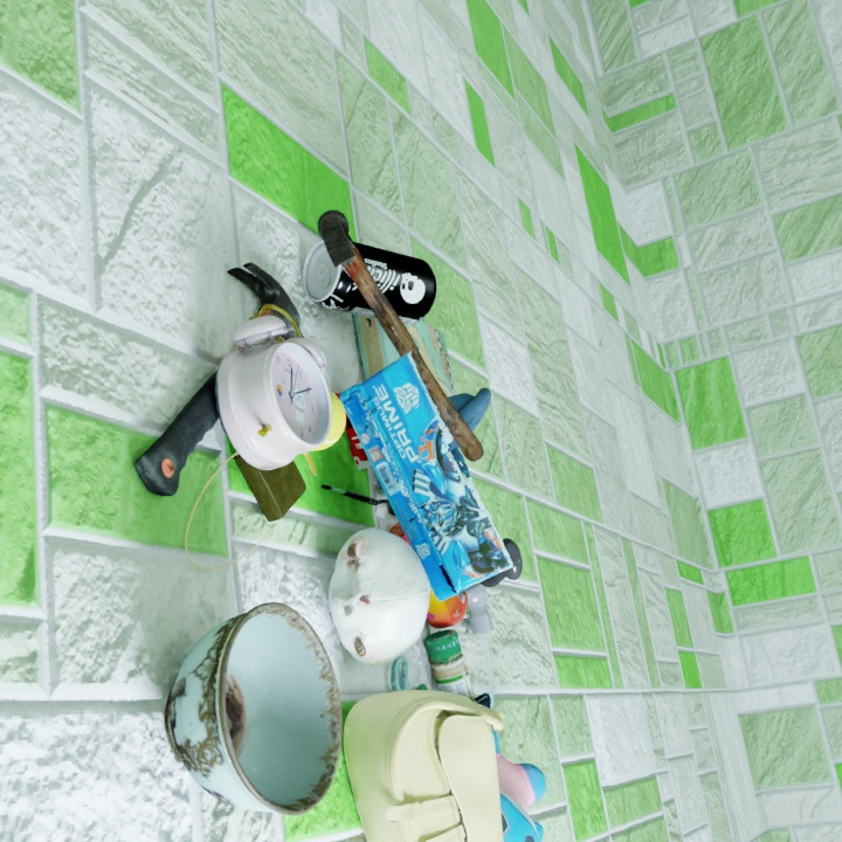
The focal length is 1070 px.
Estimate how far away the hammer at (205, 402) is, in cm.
100.5
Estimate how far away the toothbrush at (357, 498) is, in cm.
120.8
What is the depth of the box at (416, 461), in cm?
112.6
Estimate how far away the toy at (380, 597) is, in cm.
110.9
